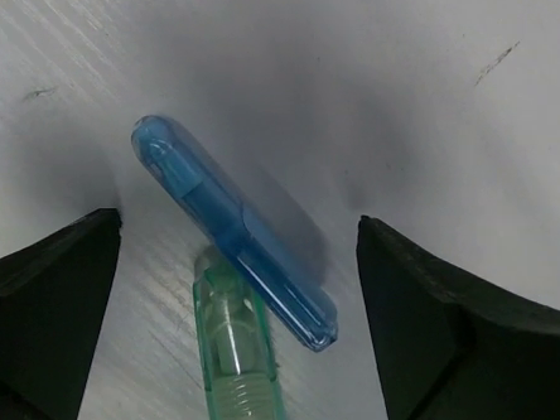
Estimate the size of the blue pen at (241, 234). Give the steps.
Physical span ≈ 8.4 cm
Edge pixels: (140, 120), (334, 339)
Span in pixels = √((334 - 140)² + (339 - 120)²) = 293 px
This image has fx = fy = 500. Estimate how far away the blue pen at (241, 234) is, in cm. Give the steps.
Distance from the camera = focal length · physical span / span in pixels = 500 · 8.4 / 293 = 14.3 cm
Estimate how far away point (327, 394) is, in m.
0.184
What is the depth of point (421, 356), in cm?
9.0
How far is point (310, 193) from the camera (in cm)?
15.8
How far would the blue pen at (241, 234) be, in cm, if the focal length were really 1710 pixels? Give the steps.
Distance from the camera = focal length · physical span / span in pixels = 1710 · 8.4 / 293 = 49.0 cm
